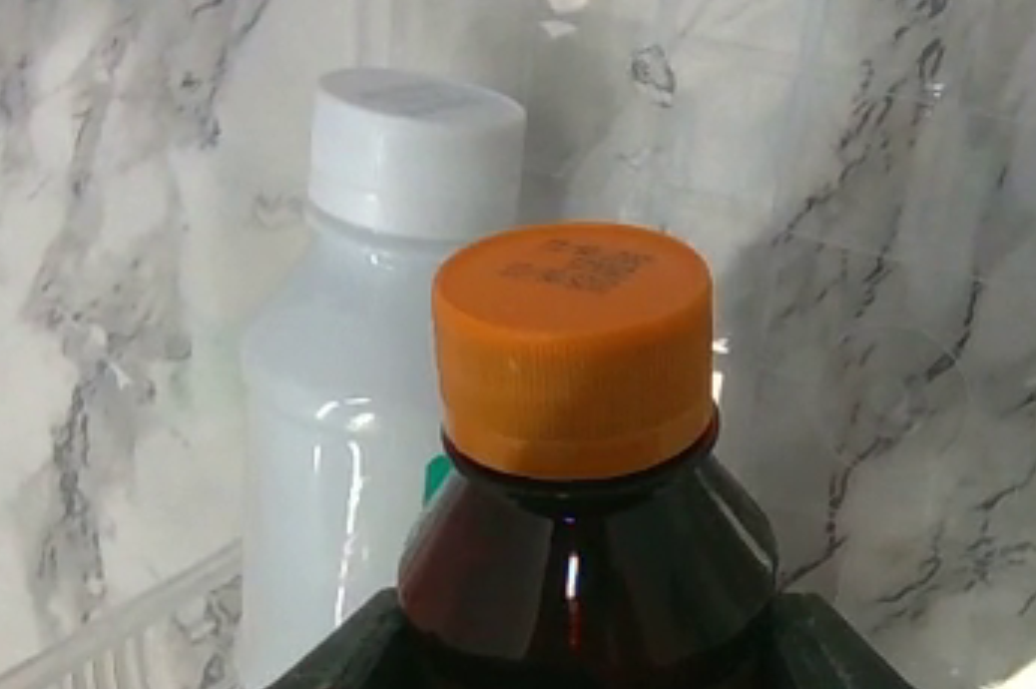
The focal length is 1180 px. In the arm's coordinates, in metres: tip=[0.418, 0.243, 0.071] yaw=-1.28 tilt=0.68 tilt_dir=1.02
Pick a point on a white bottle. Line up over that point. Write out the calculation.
White bottle: at (363, 405)
Going straight down, the gripper lands at: (598, 614)
Gap right in the picture ~ -0.039 m
Gap up in the picture ~ 0.020 m
Picture right, in the arm's axes = (cos(yaw), sin(yaw)) = (cos(-1.28), sin(-1.28)) = (0.287, -0.958)
Picture up, in the arm's axes = (-sin(yaw), cos(yaw)) = (0.958, 0.287)
Move = gap right * picture right + gap up * picture up = -0.039 * (0.287, -0.958) + 0.020 * (0.958, 0.287) = (0.008, 0.043) m
New position = tip + move = (0.418, 0.243) + (0.008, 0.043) = (0.426, 0.286) m
Distance to move = sqrt(0.008**2 + 0.043**2) = 0.044 m
Lined up to begin with (within 0.02 m)? 0.044 >= 0.02, so no
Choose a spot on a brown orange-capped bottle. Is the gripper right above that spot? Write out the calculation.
Brown orange-capped bottle: at (582, 495)
Going straight down, the gripper lands at: (598, 614)
Gap right in the picture ~ 0.011 m
Gap up in the picture ~ 0.027 m
Picture right, in the arm's axes = (cos(yaw), sin(yaw)) = (cos(-1.28), sin(-1.28)) = (0.287, -0.958)
Picture up, in the arm's axes = (-sin(yaw), cos(yaw)) = (0.958, 0.287)
Move = gap right * picture right + gap up * picture up = 0.011 * (0.287, -0.958) + 0.027 * (0.958, 0.287) = (0.029, -0.003) m
New position = tip + move = (0.418, 0.243) + (0.029, -0.003) = (0.447, 0.240) m
Distance to move = sqrt(0.029**2 + (-0.003)**2) = 0.029 m
Lined up (within 0.02 m)? 0.029 >= 0.02, so no
